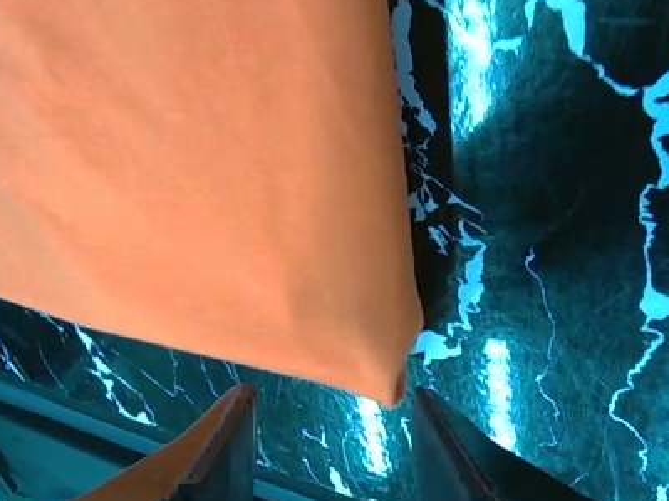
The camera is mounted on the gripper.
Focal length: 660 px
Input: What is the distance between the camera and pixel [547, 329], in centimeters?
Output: 14.7
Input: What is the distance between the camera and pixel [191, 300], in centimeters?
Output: 18.2
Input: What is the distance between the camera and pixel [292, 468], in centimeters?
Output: 23.8
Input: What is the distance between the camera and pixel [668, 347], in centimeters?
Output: 13.4
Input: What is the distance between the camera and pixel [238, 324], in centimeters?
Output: 17.7
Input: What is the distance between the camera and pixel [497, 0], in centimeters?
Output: 11.8
